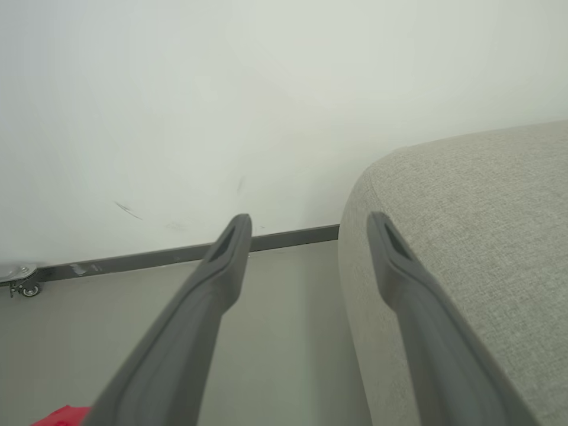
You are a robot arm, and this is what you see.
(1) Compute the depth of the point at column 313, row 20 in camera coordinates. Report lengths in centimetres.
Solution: 46.6 centimetres from the camera.
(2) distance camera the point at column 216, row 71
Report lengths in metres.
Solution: It's 0.509 metres away.
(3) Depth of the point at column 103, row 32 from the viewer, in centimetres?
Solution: 46.8 centimetres, roughly.
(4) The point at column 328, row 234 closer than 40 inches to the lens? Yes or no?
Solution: yes
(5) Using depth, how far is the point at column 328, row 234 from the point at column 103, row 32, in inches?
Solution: About 23.2 inches, straight-line.
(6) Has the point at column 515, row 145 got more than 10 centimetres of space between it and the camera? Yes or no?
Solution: yes
